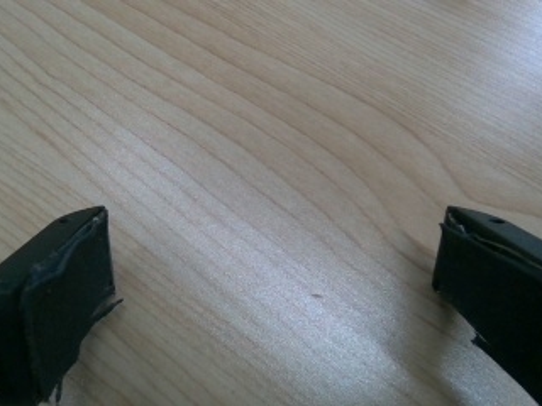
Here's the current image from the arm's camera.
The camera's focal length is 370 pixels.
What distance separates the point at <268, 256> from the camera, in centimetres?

Depth: 10 centimetres.

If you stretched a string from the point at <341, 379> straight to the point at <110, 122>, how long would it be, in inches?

Best guess: 4 inches.

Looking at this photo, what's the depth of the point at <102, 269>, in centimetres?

Estimated at 8 centimetres.

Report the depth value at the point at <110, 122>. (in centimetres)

About 12 centimetres from the camera.

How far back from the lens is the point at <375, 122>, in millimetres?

The depth is 128 millimetres.

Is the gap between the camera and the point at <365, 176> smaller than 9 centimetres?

no

